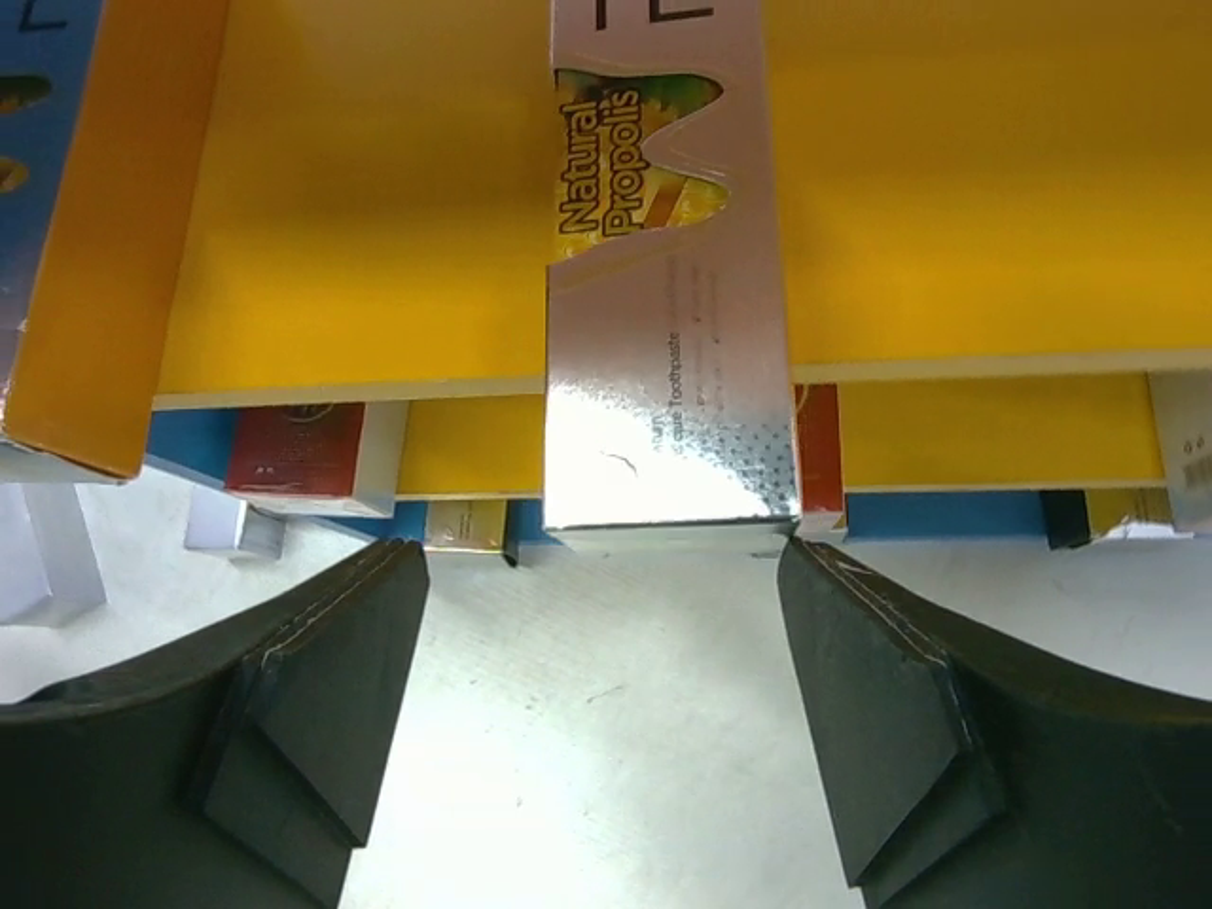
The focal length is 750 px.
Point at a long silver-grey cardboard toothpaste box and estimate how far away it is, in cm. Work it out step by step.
Position in the image: (671, 406)
Edges: (550, 275), (781, 275)
Size in pixels = 781 - 550 = 231 px
Real size ~ 4.5 cm
Distance = focal length * real size / size in pixels = 750 * 4.5 / 231 = 14.6 cm
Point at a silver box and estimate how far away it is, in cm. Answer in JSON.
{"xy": [52, 586], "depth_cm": 45.9}
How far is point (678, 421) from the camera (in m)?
0.136
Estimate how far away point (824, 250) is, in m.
0.182
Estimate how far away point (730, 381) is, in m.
0.136
